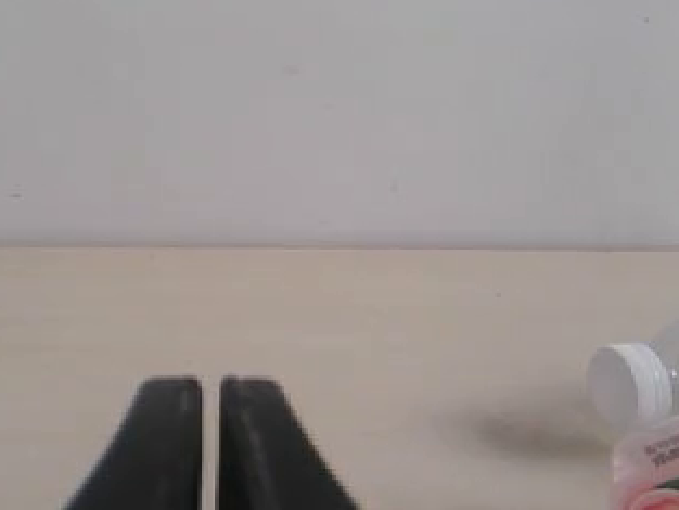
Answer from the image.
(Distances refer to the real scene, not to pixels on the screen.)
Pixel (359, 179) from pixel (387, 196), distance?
0.025 metres.
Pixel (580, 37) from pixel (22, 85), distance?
0.363 metres.
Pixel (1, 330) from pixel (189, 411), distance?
0.516 metres.
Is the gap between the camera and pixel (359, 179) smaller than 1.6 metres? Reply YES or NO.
YES.
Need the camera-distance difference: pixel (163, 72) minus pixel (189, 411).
0.561 metres.
